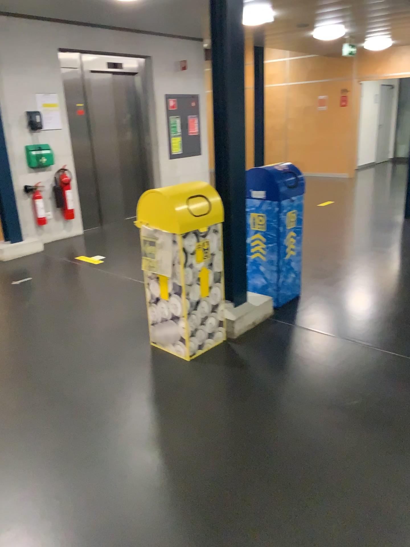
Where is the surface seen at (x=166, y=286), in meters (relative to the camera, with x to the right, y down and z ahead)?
(-0.23, 0.12, 2.81)

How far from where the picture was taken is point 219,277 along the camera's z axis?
298cm

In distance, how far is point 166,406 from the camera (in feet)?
7.89

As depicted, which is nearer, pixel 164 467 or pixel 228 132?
pixel 164 467

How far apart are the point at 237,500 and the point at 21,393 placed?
1.41 m

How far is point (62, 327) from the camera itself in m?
3.38

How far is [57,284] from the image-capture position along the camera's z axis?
14.0ft

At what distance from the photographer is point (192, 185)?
8.87 feet

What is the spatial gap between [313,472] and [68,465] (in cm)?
107

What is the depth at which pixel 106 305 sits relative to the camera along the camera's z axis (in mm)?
3736

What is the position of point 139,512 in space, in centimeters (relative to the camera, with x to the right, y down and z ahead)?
(-25, 95, 176)

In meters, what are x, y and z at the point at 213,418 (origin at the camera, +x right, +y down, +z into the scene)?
(0.05, 0.76, 2.29)

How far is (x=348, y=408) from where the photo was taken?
231 centimetres

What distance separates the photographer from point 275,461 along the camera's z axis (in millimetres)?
1981

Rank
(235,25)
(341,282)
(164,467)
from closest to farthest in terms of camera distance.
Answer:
1. (164,467)
2. (235,25)
3. (341,282)

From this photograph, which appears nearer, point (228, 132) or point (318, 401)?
point (318, 401)

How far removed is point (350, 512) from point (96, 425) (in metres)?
1.23

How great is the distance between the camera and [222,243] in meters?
3.15

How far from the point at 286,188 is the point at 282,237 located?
14.5 inches

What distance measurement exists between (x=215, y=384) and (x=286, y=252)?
4.12 feet

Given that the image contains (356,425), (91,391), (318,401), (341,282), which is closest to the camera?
(356,425)

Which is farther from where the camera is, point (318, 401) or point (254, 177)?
point (254, 177)

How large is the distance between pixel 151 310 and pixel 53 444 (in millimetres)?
1045
